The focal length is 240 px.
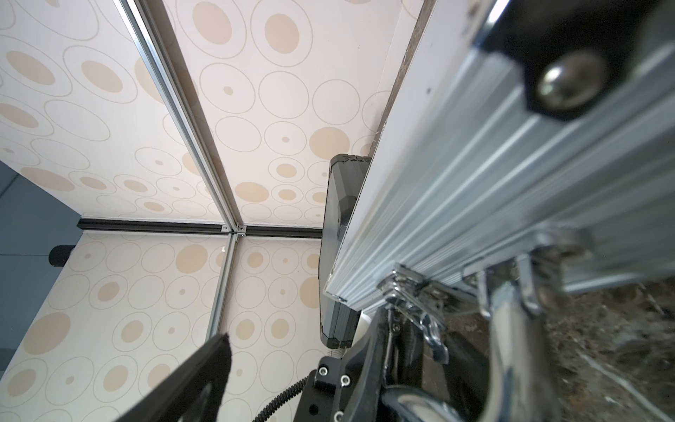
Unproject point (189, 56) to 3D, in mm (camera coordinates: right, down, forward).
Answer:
(-267, -260, 429)

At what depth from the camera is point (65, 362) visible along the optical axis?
67.4 cm

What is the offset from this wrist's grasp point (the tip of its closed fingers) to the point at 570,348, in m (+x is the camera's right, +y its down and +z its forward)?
(0.133, 0.023, 0.039)

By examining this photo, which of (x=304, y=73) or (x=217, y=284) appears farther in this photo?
(x=217, y=284)

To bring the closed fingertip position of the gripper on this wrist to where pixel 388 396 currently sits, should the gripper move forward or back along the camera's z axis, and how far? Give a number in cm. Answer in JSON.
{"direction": "forward", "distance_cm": 1.8}

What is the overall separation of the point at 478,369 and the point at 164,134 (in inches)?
27.91

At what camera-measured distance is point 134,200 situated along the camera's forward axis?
777mm

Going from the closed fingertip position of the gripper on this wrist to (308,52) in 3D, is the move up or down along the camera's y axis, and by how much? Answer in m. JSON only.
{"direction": "up", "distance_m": 0.320}

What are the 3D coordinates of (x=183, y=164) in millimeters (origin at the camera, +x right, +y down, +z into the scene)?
(-421, -116, 653)

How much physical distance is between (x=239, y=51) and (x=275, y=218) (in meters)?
0.558

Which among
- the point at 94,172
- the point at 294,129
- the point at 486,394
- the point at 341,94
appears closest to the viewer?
the point at 486,394

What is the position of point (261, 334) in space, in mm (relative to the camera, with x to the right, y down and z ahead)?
(-246, 385, 782)

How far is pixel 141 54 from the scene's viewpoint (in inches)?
15.25

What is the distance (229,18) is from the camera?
386 mm

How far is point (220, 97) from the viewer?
1.637 ft

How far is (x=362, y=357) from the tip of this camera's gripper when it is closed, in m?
0.069

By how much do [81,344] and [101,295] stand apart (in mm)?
132

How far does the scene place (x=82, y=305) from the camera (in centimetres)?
74.4

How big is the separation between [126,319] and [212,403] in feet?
3.096

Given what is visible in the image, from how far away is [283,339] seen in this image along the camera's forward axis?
30.84 inches

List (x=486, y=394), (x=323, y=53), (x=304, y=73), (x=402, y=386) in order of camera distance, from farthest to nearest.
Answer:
1. (x=304, y=73)
2. (x=323, y=53)
3. (x=402, y=386)
4. (x=486, y=394)

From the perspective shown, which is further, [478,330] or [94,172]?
[94,172]

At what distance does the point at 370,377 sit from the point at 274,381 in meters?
0.763

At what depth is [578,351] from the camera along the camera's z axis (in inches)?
5.13

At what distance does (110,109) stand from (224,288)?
0.554 m

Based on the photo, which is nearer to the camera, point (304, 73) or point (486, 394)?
point (486, 394)

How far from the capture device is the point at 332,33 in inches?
16.13
